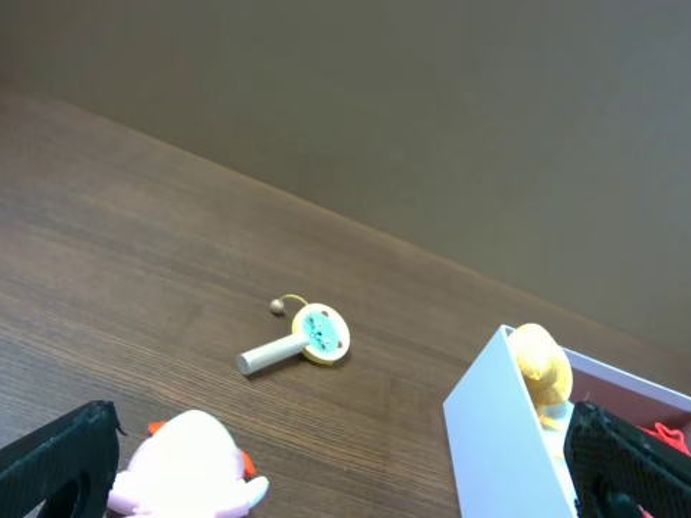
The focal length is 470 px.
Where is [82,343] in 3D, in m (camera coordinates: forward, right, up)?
(0.293, -0.166, -0.053)

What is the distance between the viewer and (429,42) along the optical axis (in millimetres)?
514

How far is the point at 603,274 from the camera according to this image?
0.632 metres

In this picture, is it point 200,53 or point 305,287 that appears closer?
point 305,287

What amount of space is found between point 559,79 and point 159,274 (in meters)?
0.468

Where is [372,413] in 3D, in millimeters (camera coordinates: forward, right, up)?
(342, 20, -114)

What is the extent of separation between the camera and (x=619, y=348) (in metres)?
0.623

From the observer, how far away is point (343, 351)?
1.224ft

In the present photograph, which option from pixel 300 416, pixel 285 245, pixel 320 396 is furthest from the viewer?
pixel 285 245

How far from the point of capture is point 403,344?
1.421 ft

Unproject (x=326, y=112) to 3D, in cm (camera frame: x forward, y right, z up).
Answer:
(56.0, -2.3, 17.5)

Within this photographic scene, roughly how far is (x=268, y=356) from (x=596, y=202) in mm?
471

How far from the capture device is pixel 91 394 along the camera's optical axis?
266 mm

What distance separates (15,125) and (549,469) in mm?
568

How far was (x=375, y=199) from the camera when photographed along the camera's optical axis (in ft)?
1.995

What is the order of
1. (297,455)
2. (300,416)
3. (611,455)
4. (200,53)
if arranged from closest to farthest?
(611,455) → (297,455) → (300,416) → (200,53)

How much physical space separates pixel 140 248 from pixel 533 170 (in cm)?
45.3

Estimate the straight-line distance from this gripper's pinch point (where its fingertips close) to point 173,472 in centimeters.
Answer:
15.0

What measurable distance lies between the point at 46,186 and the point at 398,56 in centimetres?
38.0

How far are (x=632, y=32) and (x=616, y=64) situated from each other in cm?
3.3

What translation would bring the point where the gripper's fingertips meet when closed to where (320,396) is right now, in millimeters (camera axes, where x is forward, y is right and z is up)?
(242, -17, -65)

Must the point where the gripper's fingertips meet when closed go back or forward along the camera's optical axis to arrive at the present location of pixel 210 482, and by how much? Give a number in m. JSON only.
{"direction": "forward", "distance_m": 0.117}

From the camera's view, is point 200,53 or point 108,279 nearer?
point 108,279

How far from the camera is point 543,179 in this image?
0.577 metres

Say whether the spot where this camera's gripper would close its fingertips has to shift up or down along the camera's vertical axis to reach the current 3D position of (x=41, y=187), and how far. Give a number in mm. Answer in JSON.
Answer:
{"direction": "up", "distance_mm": 97}

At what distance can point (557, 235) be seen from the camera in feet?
2.006
